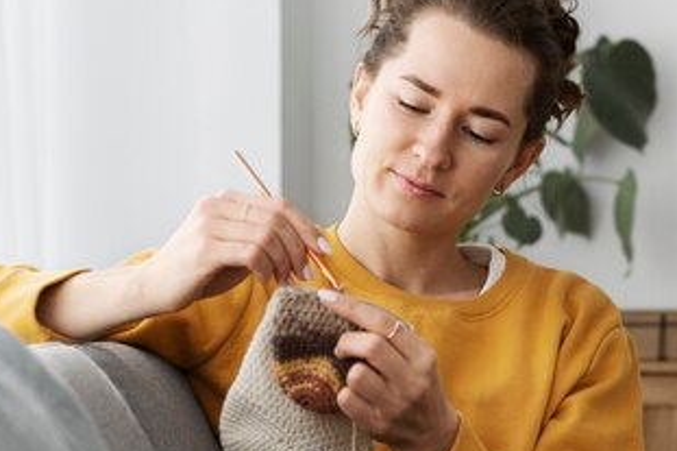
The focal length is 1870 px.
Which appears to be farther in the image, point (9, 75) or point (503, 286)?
point (9, 75)

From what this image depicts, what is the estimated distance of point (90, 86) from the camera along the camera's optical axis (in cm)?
303

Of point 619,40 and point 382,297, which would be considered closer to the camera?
point 382,297

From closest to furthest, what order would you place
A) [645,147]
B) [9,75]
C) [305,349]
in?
[305,349], [9,75], [645,147]

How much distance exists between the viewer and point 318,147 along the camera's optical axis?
3.83 meters

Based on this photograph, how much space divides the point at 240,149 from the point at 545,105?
1598mm

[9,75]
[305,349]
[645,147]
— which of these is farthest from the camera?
[645,147]

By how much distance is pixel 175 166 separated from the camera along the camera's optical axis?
10.6ft

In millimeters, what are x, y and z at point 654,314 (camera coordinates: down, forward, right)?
(162, 3367, 573)

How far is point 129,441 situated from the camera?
1.41 metres

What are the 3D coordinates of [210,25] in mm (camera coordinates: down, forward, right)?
(-359, 3375, -230)

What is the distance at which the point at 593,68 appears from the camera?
142 inches

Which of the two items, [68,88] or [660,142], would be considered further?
[660,142]

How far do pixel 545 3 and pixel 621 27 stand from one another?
6.41ft

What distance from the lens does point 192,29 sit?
11.0 feet

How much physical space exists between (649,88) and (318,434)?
2248 mm

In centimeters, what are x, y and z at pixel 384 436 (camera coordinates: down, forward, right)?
(17, 149, 4)

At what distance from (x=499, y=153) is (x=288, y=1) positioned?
1825mm

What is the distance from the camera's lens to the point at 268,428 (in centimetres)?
153

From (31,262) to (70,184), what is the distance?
1.09 feet

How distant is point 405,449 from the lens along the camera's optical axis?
150 cm

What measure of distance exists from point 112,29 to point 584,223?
108 centimetres

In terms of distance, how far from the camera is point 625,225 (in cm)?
355
